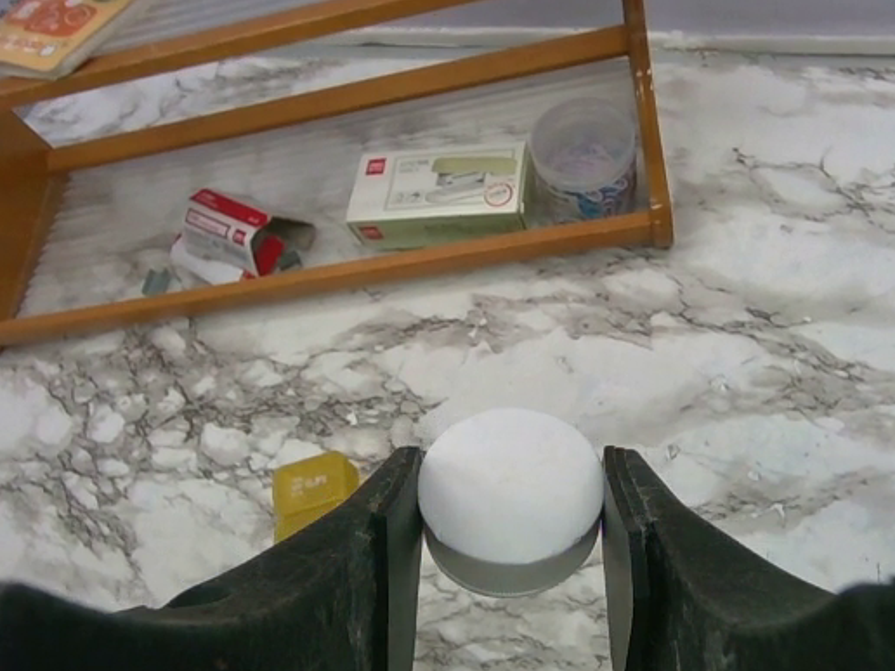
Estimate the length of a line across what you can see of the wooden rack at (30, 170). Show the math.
True size ~ 15.6 cm
Edge pixels: (295, 8), (338, 289)
Size in the image = sqrt((338 - 295)**2 + (289 - 8)**2) = 284 px
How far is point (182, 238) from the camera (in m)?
0.459
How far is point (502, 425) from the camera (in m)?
0.148
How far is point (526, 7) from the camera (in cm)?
50.1
